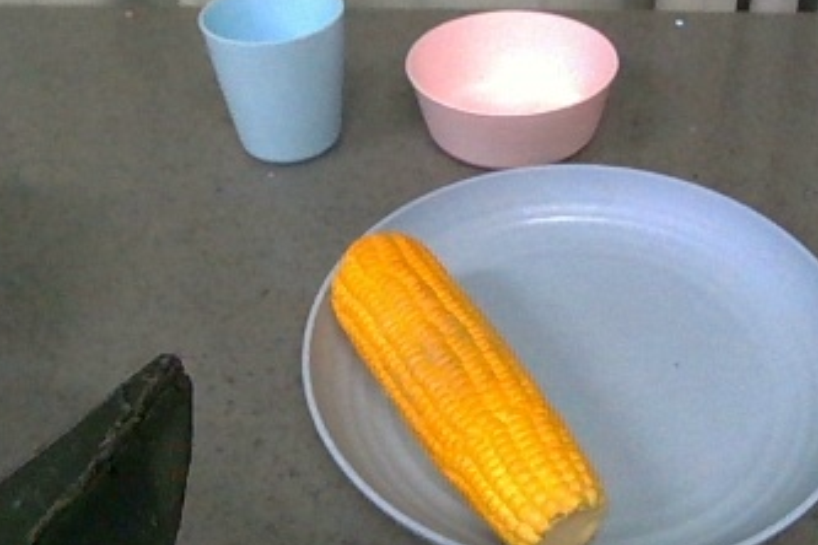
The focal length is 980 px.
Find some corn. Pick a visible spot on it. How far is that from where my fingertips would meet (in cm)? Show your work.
Where the fingertips would meet: pixel (588, 378), depth ≈ 10.0 cm
Corn: pixel (458, 386), depth ≈ 34.5 cm
Ahead = object depth - fingertip depth = 34.5 - 10.0 = 24.5 cm
Right of the fingertips ≈ -2.7 cm
Down from the fingertips ≈ 5.8 cm
Straight-line distance = sqrt(ahead^2 + right^2 + down^2) = sqrt(24.5^2 + (-2.7)^2 + 5.8^2) = 25.3 cm
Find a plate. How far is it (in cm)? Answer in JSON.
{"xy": [693, 344], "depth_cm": 42.5}
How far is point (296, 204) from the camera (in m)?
0.518
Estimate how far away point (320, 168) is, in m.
0.547
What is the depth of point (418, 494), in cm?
35.4
